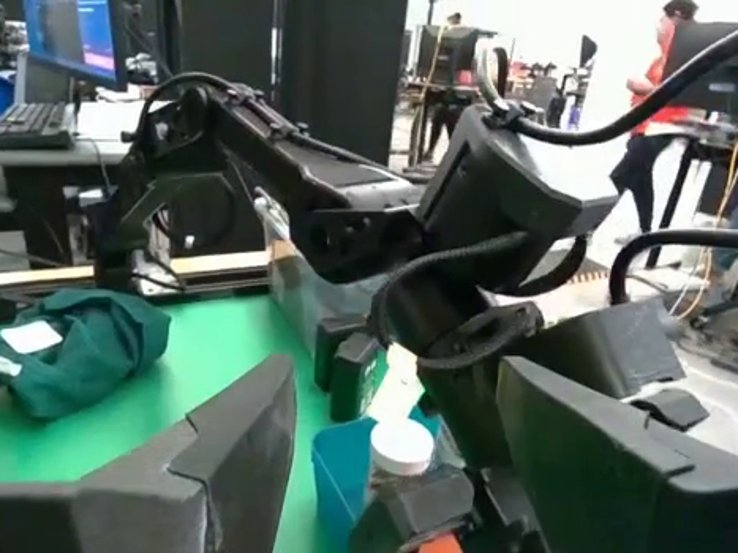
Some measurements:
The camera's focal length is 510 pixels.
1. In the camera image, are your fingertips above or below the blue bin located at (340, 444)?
above
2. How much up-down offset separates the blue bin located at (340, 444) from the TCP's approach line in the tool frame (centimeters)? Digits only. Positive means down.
23.2
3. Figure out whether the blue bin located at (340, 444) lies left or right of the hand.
left
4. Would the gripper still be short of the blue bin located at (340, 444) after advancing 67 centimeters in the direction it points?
no
